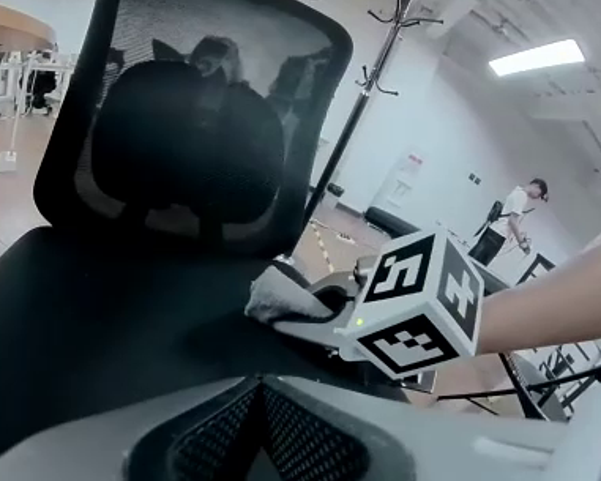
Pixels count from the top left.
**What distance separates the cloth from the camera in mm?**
237

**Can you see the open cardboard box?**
no

